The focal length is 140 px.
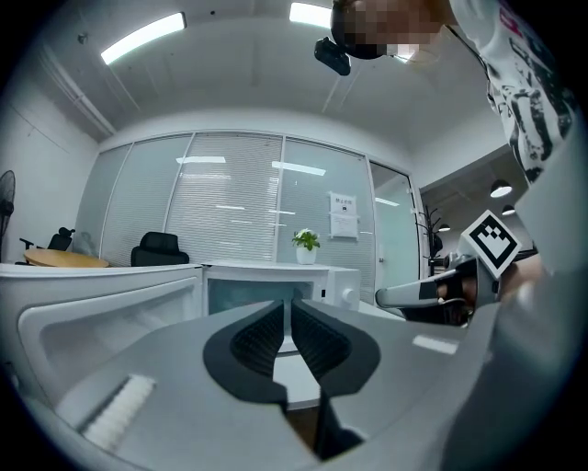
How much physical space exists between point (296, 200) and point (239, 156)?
75.5 cm

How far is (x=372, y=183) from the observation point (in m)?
1.545

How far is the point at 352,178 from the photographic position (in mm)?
1515

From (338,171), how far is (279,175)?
696mm

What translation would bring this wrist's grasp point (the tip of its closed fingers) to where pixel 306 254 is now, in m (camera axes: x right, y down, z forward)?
(0.049, 0.030, 0.418)

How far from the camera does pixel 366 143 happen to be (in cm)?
167.0

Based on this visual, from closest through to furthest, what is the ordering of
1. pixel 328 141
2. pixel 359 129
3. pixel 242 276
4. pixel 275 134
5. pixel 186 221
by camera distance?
pixel 242 276
pixel 186 221
pixel 275 134
pixel 328 141
pixel 359 129

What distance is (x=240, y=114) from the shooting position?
1.353 m

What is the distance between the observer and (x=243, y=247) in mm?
1162

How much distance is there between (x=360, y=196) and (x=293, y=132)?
1113 millimetres

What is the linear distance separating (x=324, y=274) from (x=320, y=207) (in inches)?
42.28

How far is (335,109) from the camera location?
5.337 feet

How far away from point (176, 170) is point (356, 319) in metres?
1.775

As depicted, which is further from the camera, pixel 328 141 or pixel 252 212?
pixel 328 141

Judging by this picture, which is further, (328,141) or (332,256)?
(328,141)

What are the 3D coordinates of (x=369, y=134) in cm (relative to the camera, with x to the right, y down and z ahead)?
(122.2, -153.7, 172.6)

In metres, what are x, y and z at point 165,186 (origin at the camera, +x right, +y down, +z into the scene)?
(-1.288, -0.478, 1.086)

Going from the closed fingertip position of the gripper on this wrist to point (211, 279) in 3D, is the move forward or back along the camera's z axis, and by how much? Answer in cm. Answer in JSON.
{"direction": "forward", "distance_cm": 19.6}

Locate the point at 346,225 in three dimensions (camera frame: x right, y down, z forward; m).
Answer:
(0.577, -0.074, 1.386)

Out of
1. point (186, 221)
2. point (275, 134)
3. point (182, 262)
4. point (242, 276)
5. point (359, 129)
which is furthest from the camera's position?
point (359, 129)

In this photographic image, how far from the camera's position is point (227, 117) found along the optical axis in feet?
4.311

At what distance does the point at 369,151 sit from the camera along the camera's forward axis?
5.447ft

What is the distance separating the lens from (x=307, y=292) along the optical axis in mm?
409

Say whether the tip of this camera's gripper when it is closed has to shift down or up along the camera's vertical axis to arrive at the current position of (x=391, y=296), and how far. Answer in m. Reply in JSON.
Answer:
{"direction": "down", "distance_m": 0.026}

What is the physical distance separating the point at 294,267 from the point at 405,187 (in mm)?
2454

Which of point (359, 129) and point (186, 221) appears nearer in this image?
point (186, 221)

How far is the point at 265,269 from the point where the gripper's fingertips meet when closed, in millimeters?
243
